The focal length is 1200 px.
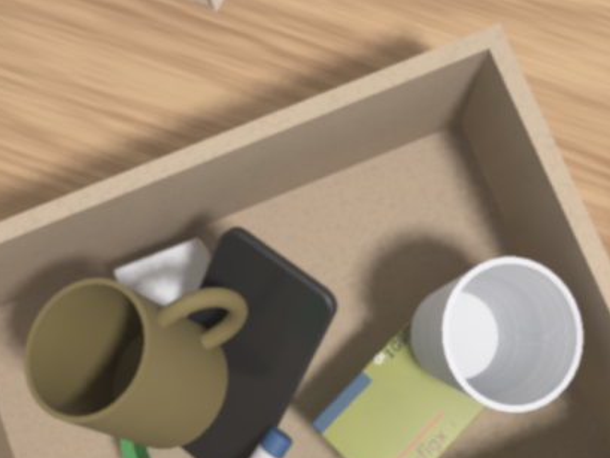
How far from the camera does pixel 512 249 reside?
2.622 ft

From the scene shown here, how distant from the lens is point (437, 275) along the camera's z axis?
2.619ft

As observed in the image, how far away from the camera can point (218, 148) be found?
25.41 inches

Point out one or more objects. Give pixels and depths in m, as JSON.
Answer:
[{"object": "cup", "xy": [500, 334], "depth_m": 0.711}]

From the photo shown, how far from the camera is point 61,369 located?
0.65m

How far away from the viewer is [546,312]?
0.67 m

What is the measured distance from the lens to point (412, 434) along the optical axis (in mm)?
711

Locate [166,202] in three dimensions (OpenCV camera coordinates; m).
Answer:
(-0.081, -0.016, 0.701)

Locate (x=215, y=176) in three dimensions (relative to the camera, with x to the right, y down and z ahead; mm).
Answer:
(-52, -30, 688)

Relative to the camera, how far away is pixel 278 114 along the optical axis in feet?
2.12

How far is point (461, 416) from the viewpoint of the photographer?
0.71 meters
